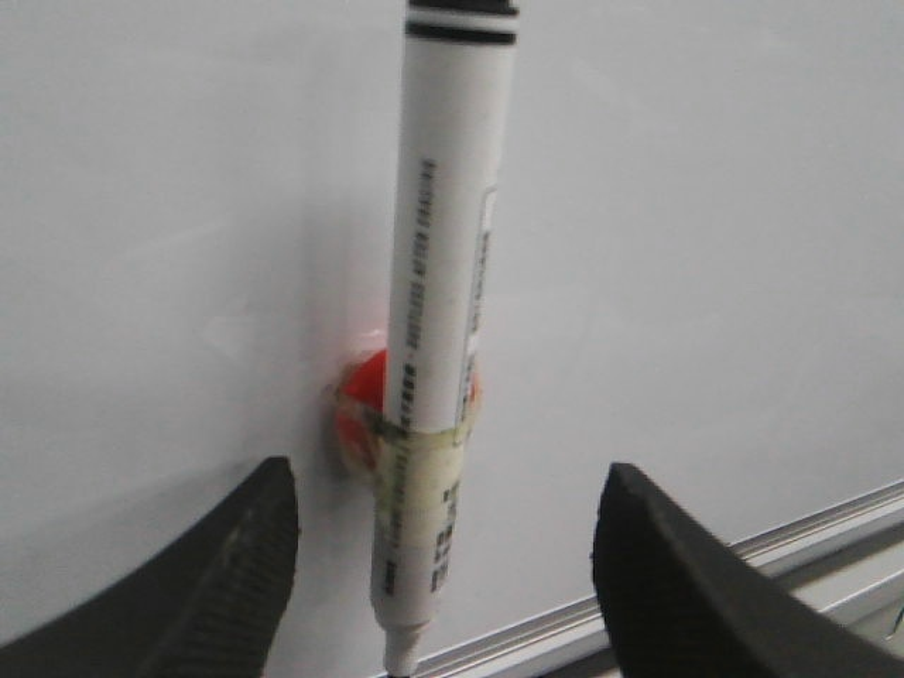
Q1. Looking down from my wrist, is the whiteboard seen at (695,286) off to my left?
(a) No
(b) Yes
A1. a

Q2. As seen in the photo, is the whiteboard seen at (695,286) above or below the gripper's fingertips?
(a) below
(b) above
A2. b

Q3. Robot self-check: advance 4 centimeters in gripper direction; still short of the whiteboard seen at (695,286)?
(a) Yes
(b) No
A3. a

